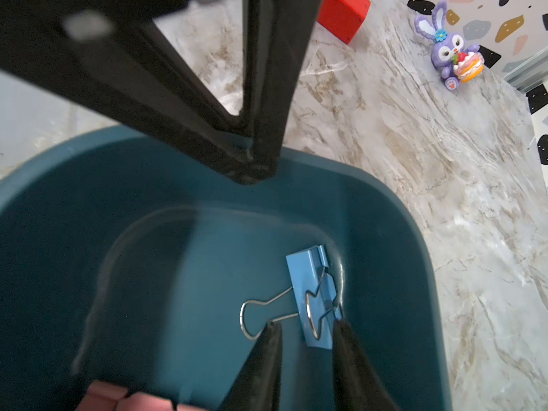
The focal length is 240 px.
Compute the up-down displacement of the purple toy rabbit from the gripper's pointing axis in the gripper's own frame.
A) down: 112 mm B) up: 112 mm
B
How far laterally do the gripper fingers have to travel to be aligned with the blue binder clip?
Right: 3 mm
If the gripper were to line up with the red block at [345, 6], would it shift left or right?
A) right B) left
A
Need to know: does aligning with the purple toy rabbit require a leftward move of the jaws?
A) No B) Yes
A
what's the forward distance to the purple toy rabbit from the fingertips along the gripper's axis
A) 266 mm B) 86 mm C) 151 mm
A
From the gripper's perspective, how far above or below its aim is the red block at [345, 6]?
A) down: 133 mm B) up: 133 mm
B
